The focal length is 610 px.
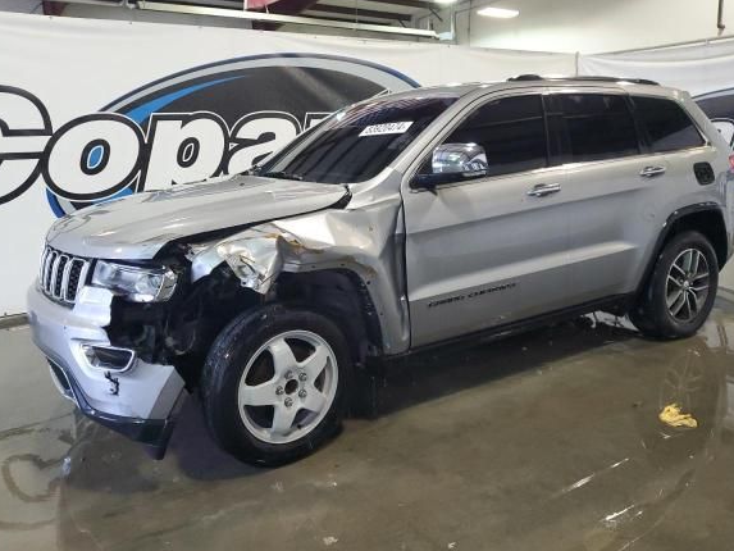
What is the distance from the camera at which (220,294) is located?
265cm

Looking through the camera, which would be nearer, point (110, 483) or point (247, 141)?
point (110, 483)

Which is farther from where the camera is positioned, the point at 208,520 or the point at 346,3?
the point at 346,3

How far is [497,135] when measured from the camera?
3.27 meters

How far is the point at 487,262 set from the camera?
10.4 feet

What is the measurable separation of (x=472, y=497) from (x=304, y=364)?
91 cm

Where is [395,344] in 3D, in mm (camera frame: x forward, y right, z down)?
(2956, 137, 332)

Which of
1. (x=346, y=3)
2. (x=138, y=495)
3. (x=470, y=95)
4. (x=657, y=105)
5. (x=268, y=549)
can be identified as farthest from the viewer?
(x=346, y=3)

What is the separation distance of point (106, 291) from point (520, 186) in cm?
209

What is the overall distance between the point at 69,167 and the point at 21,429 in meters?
2.92

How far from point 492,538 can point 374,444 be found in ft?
2.84

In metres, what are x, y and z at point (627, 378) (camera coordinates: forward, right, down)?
(3.59, 1.54, 0.61)

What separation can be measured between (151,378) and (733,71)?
815 cm

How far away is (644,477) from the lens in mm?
2586

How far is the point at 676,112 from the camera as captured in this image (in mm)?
3967

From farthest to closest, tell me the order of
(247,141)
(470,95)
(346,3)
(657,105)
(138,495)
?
1. (346,3)
2. (247,141)
3. (657,105)
4. (470,95)
5. (138,495)

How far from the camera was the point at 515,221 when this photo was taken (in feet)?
10.6

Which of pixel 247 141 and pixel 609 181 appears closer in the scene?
pixel 609 181

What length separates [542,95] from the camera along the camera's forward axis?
11.3 ft

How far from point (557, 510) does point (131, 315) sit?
6.07 ft

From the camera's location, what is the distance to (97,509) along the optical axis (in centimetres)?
258

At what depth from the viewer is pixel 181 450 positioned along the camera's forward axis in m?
3.03

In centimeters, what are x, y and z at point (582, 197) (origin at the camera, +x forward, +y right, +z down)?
(344, 123, -44)
